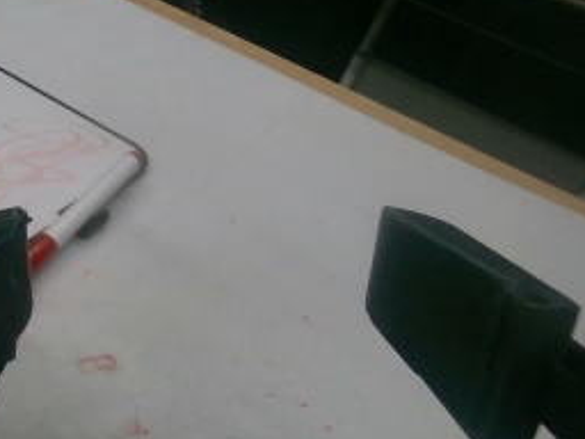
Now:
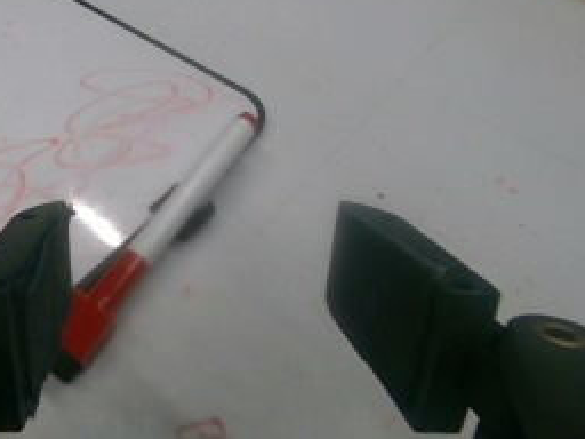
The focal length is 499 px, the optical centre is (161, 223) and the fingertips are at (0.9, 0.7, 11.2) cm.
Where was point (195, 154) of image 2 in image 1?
[93, 180]
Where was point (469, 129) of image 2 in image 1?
[295, 183]
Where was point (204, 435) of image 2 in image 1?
[99, 365]
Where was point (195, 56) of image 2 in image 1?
[94, 117]
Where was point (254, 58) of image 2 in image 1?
[140, 123]
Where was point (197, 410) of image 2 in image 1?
[95, 349]
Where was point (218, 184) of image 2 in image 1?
[110, 200]
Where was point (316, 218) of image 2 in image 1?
[185, 230]
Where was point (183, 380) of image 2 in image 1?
[84, 329]
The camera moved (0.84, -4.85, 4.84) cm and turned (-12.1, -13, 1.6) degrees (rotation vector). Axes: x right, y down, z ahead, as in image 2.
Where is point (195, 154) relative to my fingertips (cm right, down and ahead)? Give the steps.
Same point in image 1: (93, 180)
Lens distortion: small
Corrected for the turn = (93, 180) rotated by (12.1, 13, -1.6) degrees = (204, 71)
Parallax in y = 71 - 154 = -83 px
Pixels from centre = 71 - 223 = -152 px
Depth = (focal length * move down - pixels from centre * move ahead) / parallax = (499 * (-4.85) - (-152) * 4.84) / (-83) = (-2420.15 - (-735.68)) / (-83) = -1684.47 / (-83) = 20.3 cm
Right of the camera = (x - centre x) * depth / focal length = (195 - 161) * 20.3 / 499 = 1.4 cm
Down from the camera = (y - centre y) * depth / focal length = (154 - 223) * 20.3 / 499 = -2.8 cm
From the fingertips = (right, down, depth) - fingertips = (1.4, -2.8, 20.3) - (0.9, 0.7, 11.2) = (0.5, -3.5, 9.1) cm
Between the fingers? no
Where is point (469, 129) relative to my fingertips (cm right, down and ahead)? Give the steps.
Same point in image 1: (295, 183)
Lens distortion: small
Corrected for the turn = (295, 183) rotated by (12.1, 13, -1.6) degrees = (433, 57)
Parallax in y = 57 - 129 = -72 px
Pixels from centre = 57 - 223 = -166 px
Depth = (focal length * move down - pixels from centre * move ahead) / parallax = (499 * (-4.85) - (-166) * 4.84) / (-72) = (-2420.15 - (-803.44)) / (-72) = -1616.71 / (-72) = 22.5 cm
Right of the camera = (x - centre x) * depth / focal length = (469 - 161) * 22.5 / 499 = 13.9 cm
Down from the camera = (y - centre y) * depth / focal length = (129 - 223) * 22.5 / 499 = -4.2 cm
From the fingertips = (right, down, depth) - fingertips = (13.9, -4.2, 22.5) - (0.9, 0.7, 11.2) = (13.0, -4.9, 11.3) cm
Between the fingers? no
